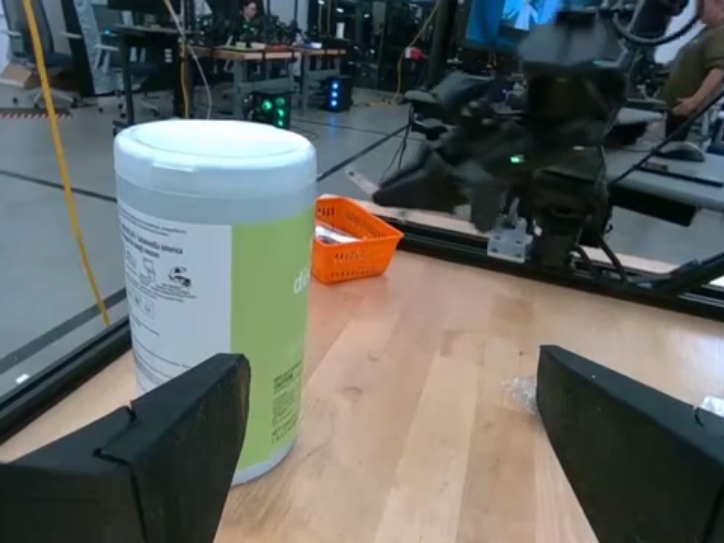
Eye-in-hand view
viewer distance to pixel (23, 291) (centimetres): 202.3
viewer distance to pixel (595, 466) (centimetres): 8.5
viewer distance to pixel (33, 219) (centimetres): 267.4
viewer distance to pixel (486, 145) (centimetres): 44.1
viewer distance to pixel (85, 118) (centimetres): 483.5
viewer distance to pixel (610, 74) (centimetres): 40.4
